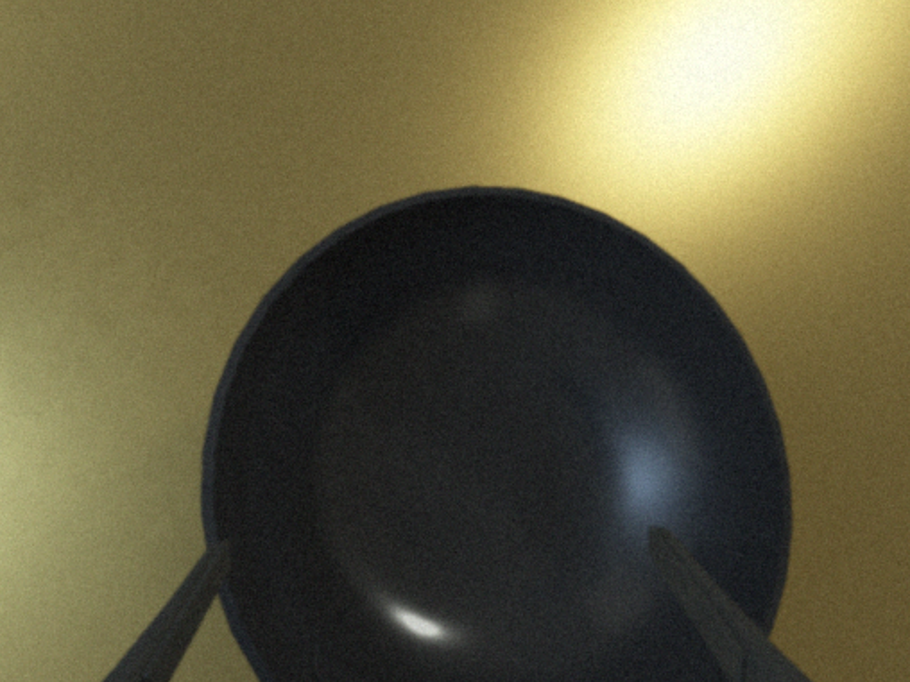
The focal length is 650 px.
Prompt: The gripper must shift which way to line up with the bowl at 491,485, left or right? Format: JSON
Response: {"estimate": "right"}

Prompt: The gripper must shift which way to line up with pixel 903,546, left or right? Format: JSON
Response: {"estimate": "right"}

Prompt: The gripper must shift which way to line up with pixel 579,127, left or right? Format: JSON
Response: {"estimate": "right"}

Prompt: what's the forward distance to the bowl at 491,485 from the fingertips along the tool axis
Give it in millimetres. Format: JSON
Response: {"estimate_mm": 112}

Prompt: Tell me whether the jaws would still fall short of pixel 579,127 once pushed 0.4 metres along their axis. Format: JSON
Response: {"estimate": false}

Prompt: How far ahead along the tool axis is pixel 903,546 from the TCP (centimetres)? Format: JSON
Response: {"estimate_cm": 13.5}

